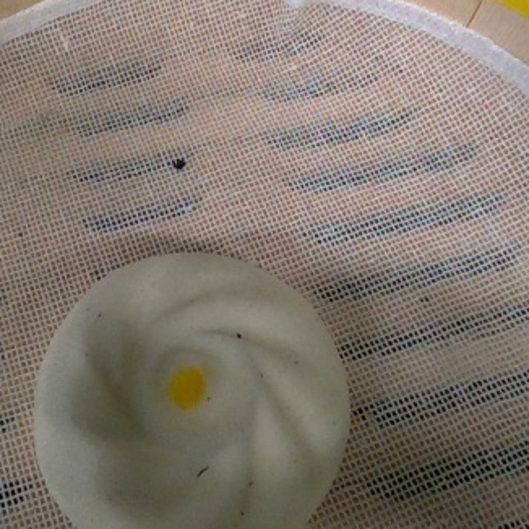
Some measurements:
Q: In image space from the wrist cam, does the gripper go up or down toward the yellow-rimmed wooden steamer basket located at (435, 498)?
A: Down.
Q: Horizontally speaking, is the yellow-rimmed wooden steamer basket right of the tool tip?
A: Yes.
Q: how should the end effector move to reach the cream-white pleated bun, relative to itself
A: Left: 10 millimeters, down: 8 millimeters, back: 6 millimeters.
